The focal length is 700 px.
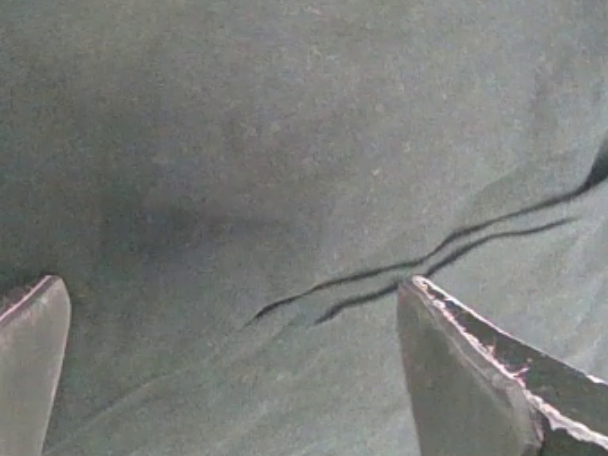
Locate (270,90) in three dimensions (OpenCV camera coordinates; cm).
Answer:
(-0.9, -3.6, 18.0)

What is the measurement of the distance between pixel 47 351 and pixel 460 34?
0.145 m

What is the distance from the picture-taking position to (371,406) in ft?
0.795

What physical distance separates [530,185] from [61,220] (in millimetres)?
164

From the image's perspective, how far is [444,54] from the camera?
0.205 metres

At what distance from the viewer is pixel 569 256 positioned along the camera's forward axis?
27.1cm

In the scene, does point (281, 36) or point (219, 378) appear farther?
point (219, 378)

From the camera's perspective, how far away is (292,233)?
7.83 inches

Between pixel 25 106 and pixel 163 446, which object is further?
pixel 163 446

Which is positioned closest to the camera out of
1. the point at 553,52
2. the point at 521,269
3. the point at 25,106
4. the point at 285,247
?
the point at 25,106

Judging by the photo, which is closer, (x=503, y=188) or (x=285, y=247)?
(x=285, y=247)

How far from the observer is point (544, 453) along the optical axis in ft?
0.249

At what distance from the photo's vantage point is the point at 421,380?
5.08 inches

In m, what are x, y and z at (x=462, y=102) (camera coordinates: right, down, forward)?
(0.049, -0.039, 0.215)

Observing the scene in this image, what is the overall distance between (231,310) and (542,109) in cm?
12.5

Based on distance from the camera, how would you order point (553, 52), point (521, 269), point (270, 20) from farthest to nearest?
point (521, 269), point (553, 52), point (270, 20)

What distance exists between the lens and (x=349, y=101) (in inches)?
7.58

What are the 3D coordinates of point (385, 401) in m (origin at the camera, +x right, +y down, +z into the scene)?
(0.027, 0.058, 0.243)

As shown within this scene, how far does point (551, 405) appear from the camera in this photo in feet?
0.275

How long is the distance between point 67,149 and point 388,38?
0.094m

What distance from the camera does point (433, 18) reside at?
19.9 cm

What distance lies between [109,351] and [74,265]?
27mm

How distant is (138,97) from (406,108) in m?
0.082
